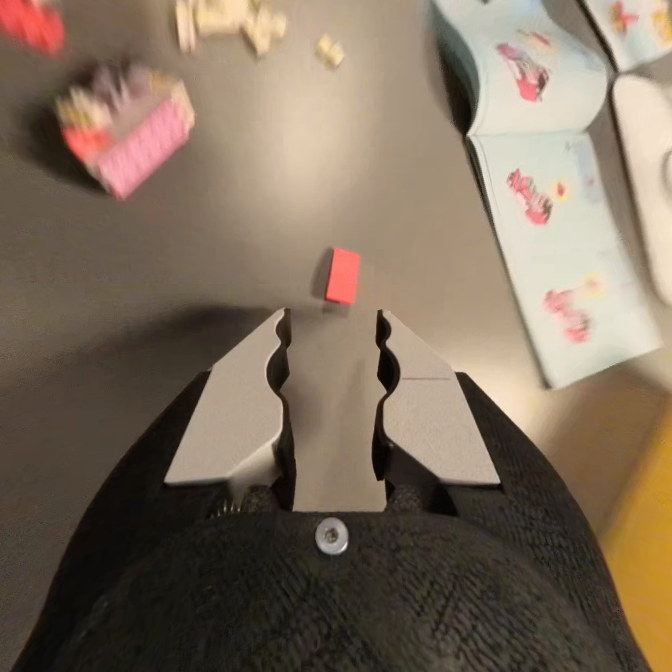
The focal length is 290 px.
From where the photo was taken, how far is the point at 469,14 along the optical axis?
22.5 cm

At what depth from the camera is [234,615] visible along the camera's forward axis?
0.04 m

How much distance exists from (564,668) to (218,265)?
172 millimetres

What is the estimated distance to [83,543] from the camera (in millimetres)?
52

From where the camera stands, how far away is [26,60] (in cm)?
14.2

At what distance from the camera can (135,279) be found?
0.14m

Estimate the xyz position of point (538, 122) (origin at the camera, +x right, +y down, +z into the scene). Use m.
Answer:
(0.158, -0.167, 0.225)

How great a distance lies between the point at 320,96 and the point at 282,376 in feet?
0.61

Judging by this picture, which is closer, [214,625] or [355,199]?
[214,625]

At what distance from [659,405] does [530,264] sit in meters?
0.16

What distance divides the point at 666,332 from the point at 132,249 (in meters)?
0.40

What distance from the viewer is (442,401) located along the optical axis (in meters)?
0.08

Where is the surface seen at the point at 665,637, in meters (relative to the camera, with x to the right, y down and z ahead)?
(0.162, 0.148, 0.141)

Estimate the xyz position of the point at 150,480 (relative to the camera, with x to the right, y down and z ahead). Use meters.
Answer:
(-0.041, 0.032, 0.062)

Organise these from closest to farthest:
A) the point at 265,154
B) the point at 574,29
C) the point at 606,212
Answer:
the point at 265,154 < the point at 606,212 < the point at 574,29

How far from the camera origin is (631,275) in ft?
0.80

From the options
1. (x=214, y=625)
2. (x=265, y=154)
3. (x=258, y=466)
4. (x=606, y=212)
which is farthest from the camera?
(x=606, y=212)

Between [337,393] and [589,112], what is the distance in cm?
30.6

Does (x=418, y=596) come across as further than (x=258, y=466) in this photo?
No

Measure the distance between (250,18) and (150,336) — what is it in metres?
0.20

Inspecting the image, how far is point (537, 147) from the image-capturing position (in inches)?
9.08

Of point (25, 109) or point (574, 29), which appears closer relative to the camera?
point (25, 109)

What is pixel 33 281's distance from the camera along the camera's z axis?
5.19 inches
